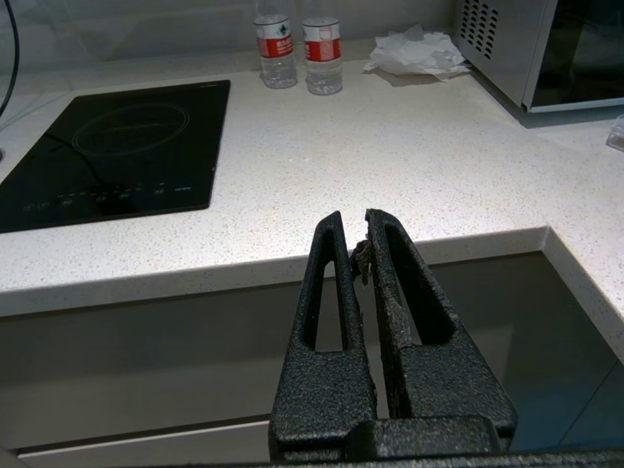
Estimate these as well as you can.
camera proximity point x=446, y=125 vs point x=124, y=119:
Point x=446, y=125.
point x=28, y=253 observed depth:
509 mm.
point x=120, y=40 behind point x=487, y=155 (depth):
292 mm.
depth to point x=405, y=212:
503 mm.
